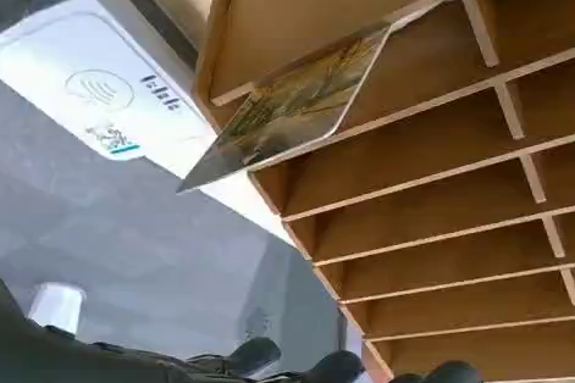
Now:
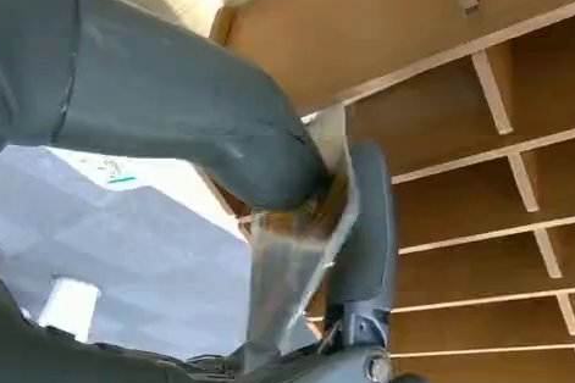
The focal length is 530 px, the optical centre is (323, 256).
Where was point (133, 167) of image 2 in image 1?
[137, 136]
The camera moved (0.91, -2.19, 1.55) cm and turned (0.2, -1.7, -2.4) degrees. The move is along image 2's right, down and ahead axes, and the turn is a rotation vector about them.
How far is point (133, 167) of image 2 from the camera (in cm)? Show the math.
Same point in image 1: (137, 136)
Lens distortion: small
Corrected for the turn = (137, 136) rotated by (-0.2, 1.7, 2.4) degrees = (160, 132)
Disparity in y = 132 − 167 = -35 px
Pixels from centre = 132 − 256 = -124 px
Depth = (focal length × move down − pixels from centre × move ahead) ÷ disparity = (530 × (-2.19) − (-124) × 1.55) ÷ (-35) = (-1160.7 − (-192.2)) ÷ (-35) = -968.5 ÷ (-35) = 27.7 cm
